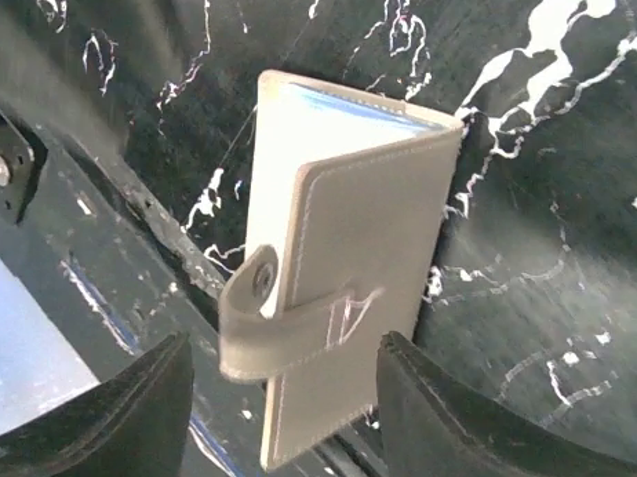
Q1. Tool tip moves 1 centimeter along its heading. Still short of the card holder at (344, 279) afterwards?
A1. yep

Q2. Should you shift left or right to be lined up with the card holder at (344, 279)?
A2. right

